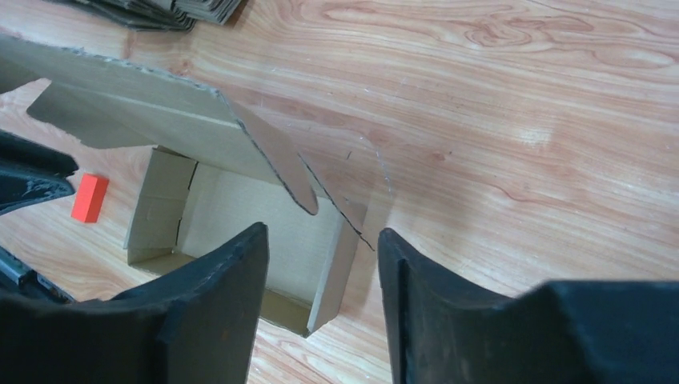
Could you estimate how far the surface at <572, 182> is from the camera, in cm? 22.8 cm or so.
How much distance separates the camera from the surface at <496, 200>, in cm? About 24.2 cm.
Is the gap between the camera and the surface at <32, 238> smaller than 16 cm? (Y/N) N
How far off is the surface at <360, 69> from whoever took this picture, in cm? Close to 28.9 cm.
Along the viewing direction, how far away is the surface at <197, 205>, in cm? Estimated at 32.9 cm.
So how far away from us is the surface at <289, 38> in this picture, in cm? 31.7 cm from the camera.
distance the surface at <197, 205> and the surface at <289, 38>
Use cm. About 18.0 cm.
